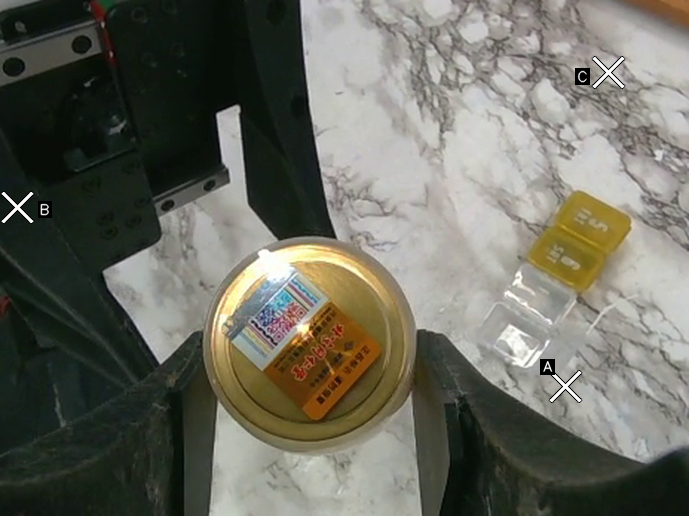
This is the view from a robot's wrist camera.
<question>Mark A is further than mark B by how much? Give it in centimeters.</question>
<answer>Around 19.4 centimeters deeper.</answer>
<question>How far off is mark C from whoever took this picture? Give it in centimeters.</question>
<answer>It's 42.0 centimeters away.</answer>
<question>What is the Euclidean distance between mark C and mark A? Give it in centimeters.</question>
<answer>Somewhere around 22.9 centimeters.</answer>
